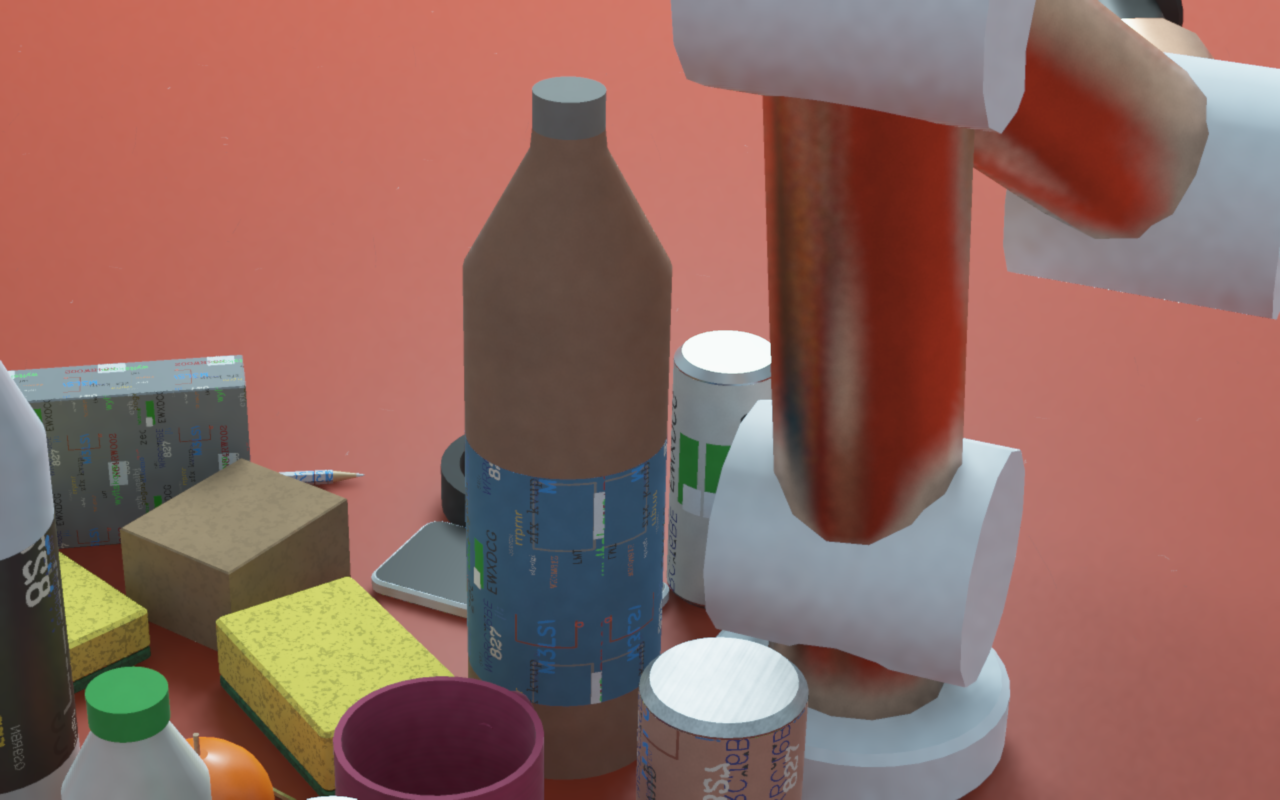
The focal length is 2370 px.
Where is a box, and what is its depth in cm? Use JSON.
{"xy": [233, 548], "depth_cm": 113.8}
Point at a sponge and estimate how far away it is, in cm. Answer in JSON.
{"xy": [314, 667], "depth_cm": 107.1}
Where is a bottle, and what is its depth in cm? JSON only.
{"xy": [567, 436], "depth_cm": 98.1}
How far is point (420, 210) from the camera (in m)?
1.62
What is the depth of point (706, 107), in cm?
180.9
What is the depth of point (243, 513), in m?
1.17
